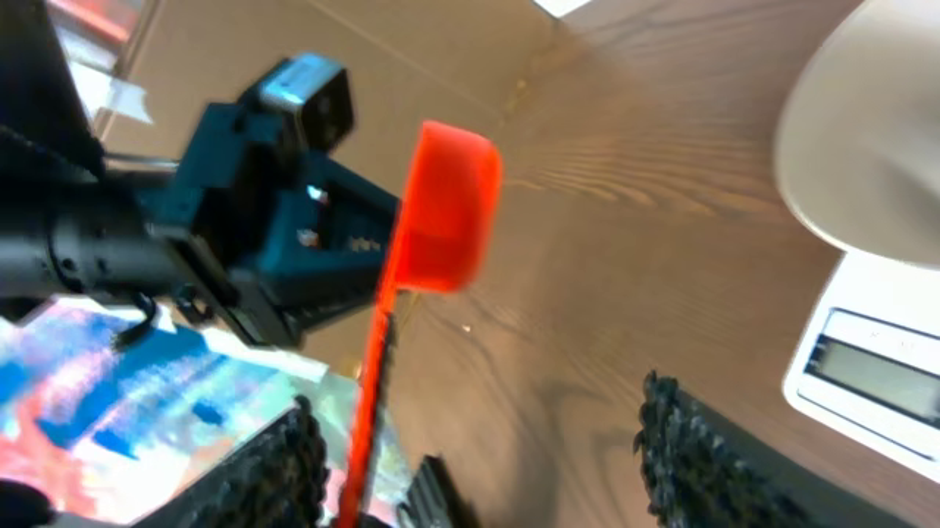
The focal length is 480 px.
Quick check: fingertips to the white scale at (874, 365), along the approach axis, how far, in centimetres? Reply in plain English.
Along the gripper's pointing direction, the white scale at (874, 365) lies ahead of the fingertips by 12.8 cm.
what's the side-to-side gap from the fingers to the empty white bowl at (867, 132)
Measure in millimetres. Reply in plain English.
For the fingers to line up with the empty white bowl at (867, 132), the hand should shift 211 mm to the right.
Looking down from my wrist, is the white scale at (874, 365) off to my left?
no
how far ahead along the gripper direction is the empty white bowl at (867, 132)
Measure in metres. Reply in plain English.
To be level with the empty white bowl at (867, 132), the gripper must still advance 0.185 m.
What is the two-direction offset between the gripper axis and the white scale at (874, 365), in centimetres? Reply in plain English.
To center the white scale at (874, 365) on the tool axis, the gripper moves 21.0 cm to the right and 7.9 cm down.
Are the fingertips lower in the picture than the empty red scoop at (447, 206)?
Yes.
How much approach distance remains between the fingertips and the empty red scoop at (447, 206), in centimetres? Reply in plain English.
The fingertips would come level with the empty red scoop at (447, 206) after a forward move of 7.3 cm.
